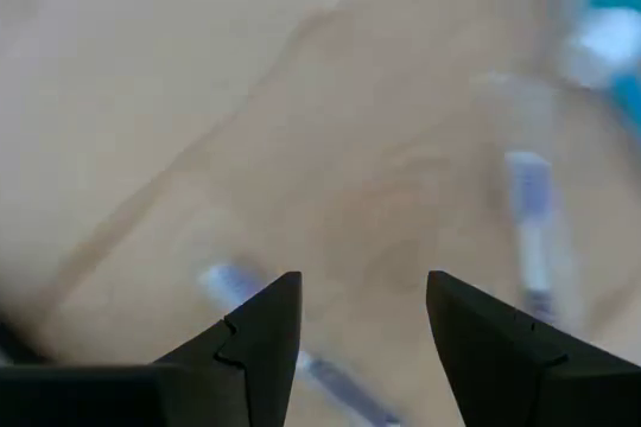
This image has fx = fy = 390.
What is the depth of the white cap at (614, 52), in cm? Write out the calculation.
Physical span: about 3.1 cm
Edges: (579, 24), (634, 68)
Apparent span = sqrt((634 - 579)^2 + (68 - 24)^2) = 70 px
Distance = focal length * physical span / apparent span = 390 * 3.1 / 70 = 17.3 cm
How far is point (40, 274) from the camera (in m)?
0.18
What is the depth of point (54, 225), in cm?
18.1
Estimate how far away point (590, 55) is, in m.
0.17
